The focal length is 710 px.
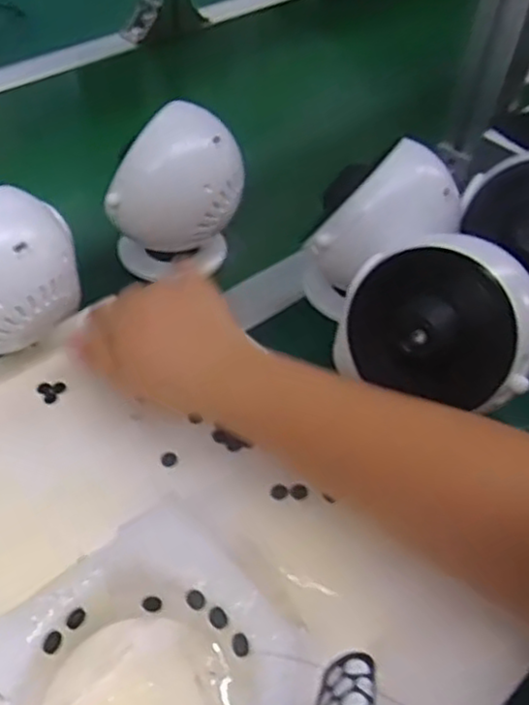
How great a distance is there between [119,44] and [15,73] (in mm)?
149

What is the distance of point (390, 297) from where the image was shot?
0.409m

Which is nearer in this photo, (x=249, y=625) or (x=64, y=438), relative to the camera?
(x=249, y=625)

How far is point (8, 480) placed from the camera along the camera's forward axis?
1.370 feet

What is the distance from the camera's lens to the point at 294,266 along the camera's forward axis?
1.783 feet

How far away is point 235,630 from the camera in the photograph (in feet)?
1.099

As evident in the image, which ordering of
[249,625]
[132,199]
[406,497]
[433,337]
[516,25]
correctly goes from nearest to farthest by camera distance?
[249,625], [406,497], [433,337], [132,199], [516,25]

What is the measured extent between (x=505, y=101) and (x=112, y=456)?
43.9 cm

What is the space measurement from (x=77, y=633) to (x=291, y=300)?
0.310 metres

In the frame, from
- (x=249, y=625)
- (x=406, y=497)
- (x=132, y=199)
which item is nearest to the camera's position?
(x=249, y=625)

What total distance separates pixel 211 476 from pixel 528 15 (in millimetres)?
425

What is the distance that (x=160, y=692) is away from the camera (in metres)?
0.342

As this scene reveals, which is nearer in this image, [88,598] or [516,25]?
[88,598]

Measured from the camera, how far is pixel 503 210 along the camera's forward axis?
0.487 metres

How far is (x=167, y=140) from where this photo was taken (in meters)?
0.485

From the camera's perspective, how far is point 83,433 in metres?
0.445

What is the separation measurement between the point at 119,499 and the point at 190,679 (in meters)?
0.111

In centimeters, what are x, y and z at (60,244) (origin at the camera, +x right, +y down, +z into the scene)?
(-13.1, -6.9, 44.4)

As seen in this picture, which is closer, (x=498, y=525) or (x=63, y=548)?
(x=498, y=525)

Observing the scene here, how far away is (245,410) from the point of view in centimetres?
40.6

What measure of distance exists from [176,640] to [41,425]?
16.4 cm

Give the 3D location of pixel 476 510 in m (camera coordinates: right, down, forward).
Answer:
(0.098, 0.074, 0.348)

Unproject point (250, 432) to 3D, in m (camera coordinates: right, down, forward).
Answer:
(-0.009, 0.046, 0.408)
